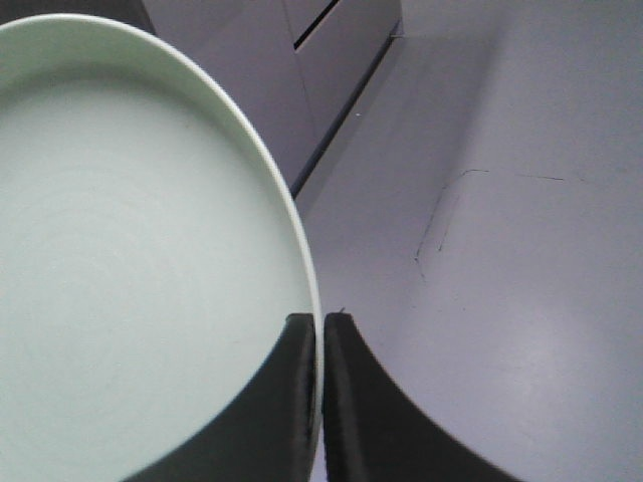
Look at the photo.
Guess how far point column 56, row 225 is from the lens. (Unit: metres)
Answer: 0.166 m
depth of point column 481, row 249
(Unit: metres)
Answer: 1.460 m
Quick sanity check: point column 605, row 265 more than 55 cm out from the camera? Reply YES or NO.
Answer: YES
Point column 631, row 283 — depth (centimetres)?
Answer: 128.1 cm
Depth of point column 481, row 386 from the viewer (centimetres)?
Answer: 116.3 cm
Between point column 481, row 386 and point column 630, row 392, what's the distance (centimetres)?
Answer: 31.0 cm
